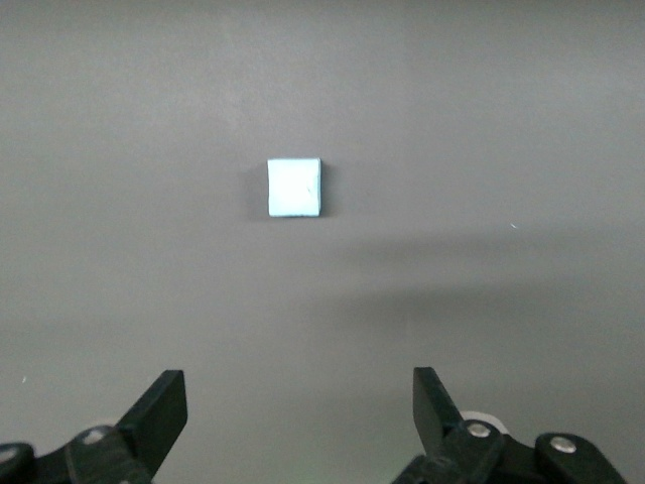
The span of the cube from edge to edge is 61mm.
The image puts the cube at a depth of 468mm.
